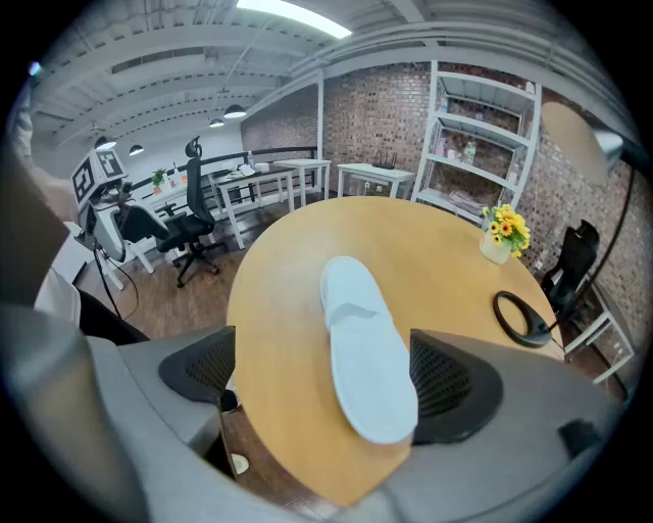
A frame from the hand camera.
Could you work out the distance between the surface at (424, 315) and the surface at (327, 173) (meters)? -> approximately 2.591 m
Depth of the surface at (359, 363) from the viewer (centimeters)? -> approximately 16.5 cm
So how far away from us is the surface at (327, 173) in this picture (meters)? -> approximately 2.345 m
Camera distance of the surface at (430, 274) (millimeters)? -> approximately 325 mm
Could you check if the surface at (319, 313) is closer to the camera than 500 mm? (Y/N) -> Y
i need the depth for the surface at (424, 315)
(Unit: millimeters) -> approximately 245 mm
